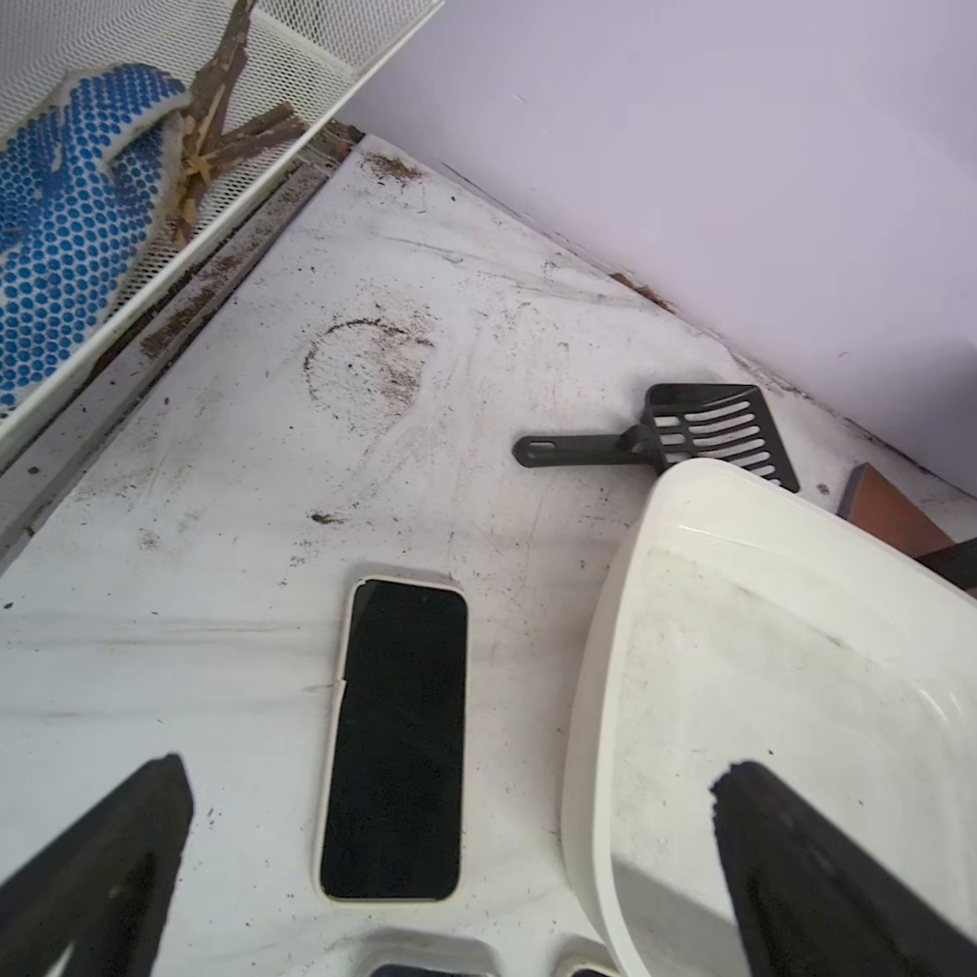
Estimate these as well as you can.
(1) Does the phone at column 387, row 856 appear on the left or right relative to the tool tip? Answer in a sentence.
Solution: Pretty sure it's left.
(2) In the wrist camera, up or down from the end effector centerline, how far is the phone? Answer in a sentence.
Solution: Nudge it 19.0 cm down.
